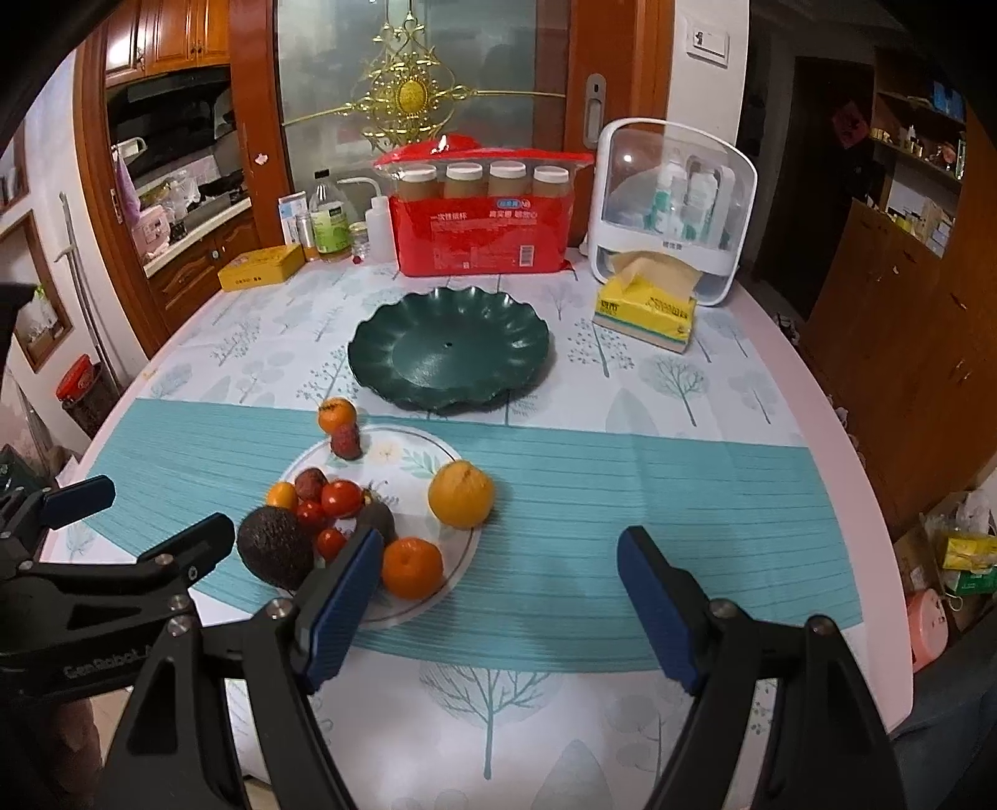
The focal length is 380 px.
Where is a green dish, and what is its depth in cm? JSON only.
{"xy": [441, 349], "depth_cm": 45.2}
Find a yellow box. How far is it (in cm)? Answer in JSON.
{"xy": [271, 265], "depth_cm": 59.8}
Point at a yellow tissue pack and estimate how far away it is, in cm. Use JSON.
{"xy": [645, 302], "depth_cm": 45.6}
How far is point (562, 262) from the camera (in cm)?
61.6
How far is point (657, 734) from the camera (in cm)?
18.6
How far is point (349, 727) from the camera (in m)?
0.189
